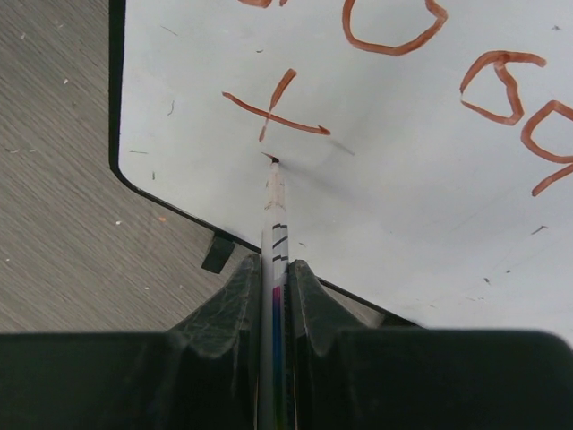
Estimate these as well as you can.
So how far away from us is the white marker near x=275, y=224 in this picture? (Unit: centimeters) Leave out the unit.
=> 14.5
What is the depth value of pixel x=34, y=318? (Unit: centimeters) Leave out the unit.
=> 26.6
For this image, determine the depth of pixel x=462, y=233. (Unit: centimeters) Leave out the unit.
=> 17.5
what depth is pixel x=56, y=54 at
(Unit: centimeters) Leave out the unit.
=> 24.1
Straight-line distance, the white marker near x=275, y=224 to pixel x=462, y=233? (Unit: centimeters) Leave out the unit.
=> 8.9
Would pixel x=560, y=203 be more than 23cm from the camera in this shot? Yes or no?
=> no
